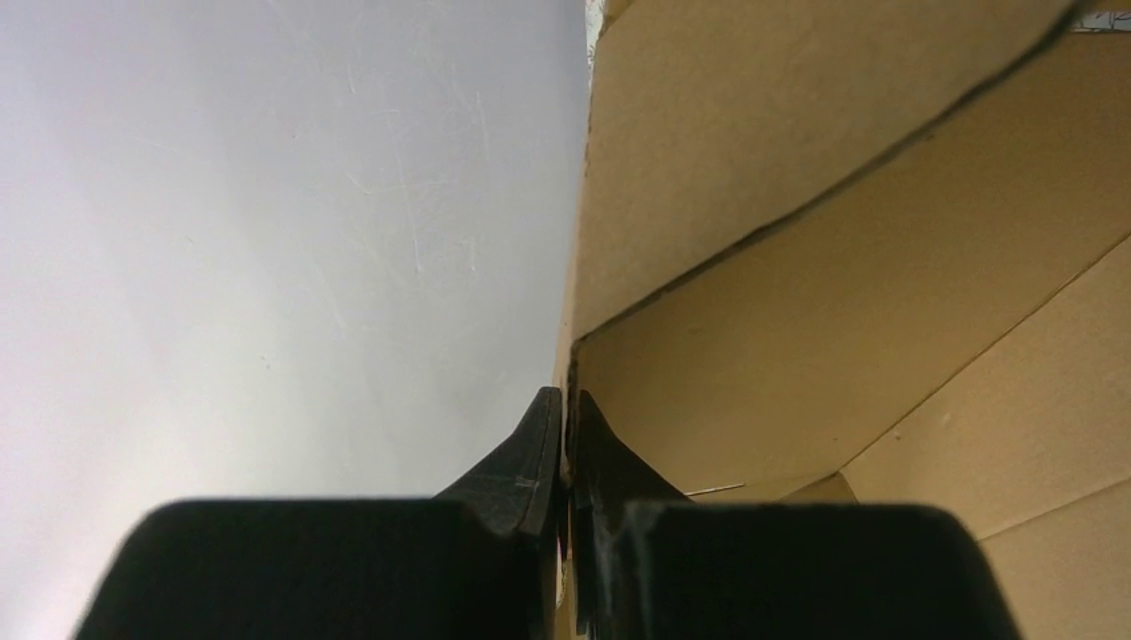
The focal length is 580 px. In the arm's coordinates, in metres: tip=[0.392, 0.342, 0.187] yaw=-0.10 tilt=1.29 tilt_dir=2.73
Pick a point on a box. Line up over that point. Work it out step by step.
Box: pixel (920, 380)
Where the gripper would land: (1084, 293)
Error right in the picture ≈ -0.036 m
Error up in the picture ≈ -0.062 m
Picture right, in the arm's axes = (cos(yaw), sin(yaw)) = (cos(-0.10), sin(-0.10)) = (0.995, -0.100)
Picture up, in the arm's axes = (-sin(yaw), cos(yaw)) = (0.100, 0.995)
Move = error right · picture right + error up · picture up = -0.036 · (0.995, -0.100) + (-0.062) · (0.100, 0.995) = (-0.042, -0.058) m
New position = tip + move = (0.392, 0.342) + (-0.042, -0.058) = (0.350, 0.284) m
Length of the move = √((-0.042)² + (-0.058)²) = 0.072 m
Lined up already (within 0.02 m)? 0.072 ≥ 0.02, so no
